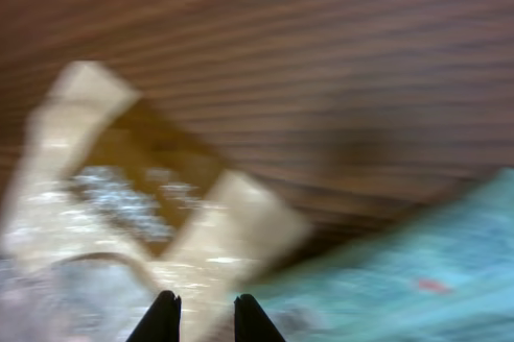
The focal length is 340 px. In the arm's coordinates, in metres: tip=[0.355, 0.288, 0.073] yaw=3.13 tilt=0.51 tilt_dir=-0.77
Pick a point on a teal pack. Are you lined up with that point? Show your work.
Teal pack: at (425, 303)
Where the gripper would land: (275, 244)
Error right in the image ~ 0.066 m
Error up in the image ~ -0.020 m
Image right, in the arm's axes = (cos(yaw), sin(yaw)) = (cos(3.13), sin(3.13)) = (-1.000, 0.012)
Image up, in the arm's axes = (-sin(yaw), cos(yaw)) = (-0.012, -1.000)
Move = error right * image right + error up * image up = 0.066 * (-1.000, 0.012) + (-0.020) * (-0.012, -1.000) = (-0.066, 0.021) m
Goal = tip + move = (0.355, 0.288) + (-0.066, 0.021) = (0.289, 0.309) m
Length of the move = sqrt((-0.066)**2 + 0.021**2) = 0.069 m
Lined up (within 0.02 m)? 0.069 >= 0.02, so no
